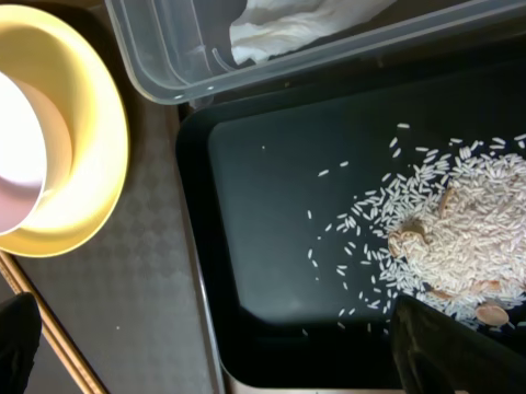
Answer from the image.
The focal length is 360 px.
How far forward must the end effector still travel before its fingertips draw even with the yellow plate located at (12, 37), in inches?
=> Approx. 9 inches.
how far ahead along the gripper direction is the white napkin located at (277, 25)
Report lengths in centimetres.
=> 15 centimetres.
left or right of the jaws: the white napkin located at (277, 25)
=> Hmm, right.
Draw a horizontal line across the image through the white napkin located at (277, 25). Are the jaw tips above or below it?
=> The jaw tips appear below the white napkin located at (277, 25) in the image.
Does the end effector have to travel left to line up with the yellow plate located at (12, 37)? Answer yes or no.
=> yes
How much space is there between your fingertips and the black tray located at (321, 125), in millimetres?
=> My estimate: 172 millimetres.
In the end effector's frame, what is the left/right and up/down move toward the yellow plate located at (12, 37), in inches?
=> The gripper should go 6 inches left and 3 inches up.
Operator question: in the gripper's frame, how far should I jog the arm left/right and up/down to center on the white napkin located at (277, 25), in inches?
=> In the gripper frame, pointing the fingers straight at the white napkin located at (277, 25) calls for a shift of 1 inch right and 3 inches up.
